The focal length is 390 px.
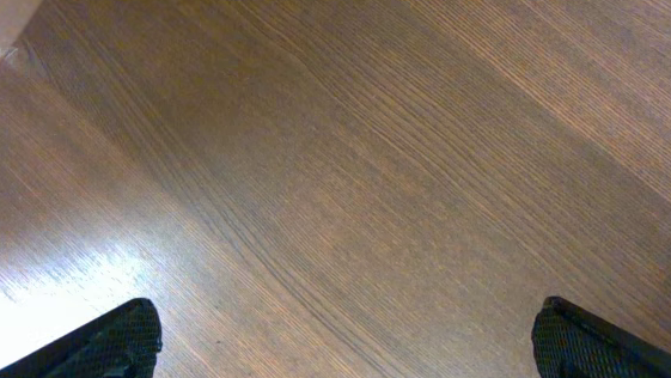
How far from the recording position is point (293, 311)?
0.357m

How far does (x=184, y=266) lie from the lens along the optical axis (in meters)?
0.378

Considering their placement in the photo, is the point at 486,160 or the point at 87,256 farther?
the point at 87,256

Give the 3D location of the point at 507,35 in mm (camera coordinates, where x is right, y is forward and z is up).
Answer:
(148, 322, 132)

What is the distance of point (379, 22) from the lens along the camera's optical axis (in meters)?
0.344

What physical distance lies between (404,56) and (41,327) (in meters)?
0.447

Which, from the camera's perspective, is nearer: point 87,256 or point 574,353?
point 574,353

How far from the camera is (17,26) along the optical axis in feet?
1.354

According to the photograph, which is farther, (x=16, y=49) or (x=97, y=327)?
(x=16, y=49)

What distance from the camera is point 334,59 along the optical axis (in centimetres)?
35.2

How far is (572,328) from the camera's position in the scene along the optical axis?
7.8 centimetres

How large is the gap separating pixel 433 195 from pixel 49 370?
11.82 inches

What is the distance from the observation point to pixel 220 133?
372 millimetres

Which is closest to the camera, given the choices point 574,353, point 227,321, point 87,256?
point 574,353

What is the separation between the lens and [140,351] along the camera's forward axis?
0.090 metres

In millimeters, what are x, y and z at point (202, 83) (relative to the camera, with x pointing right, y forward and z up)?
(-127, 376, 102)

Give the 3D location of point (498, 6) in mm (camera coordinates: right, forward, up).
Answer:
(141, 324, 158)

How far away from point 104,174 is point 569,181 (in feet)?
1.420

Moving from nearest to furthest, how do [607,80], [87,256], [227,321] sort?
[607,80]
[227,321]
[87,256]

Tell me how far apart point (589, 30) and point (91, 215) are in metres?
0.491

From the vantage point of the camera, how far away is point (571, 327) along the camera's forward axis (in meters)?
0.079

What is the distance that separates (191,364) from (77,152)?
0.240 meters

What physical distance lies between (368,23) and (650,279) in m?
0.319
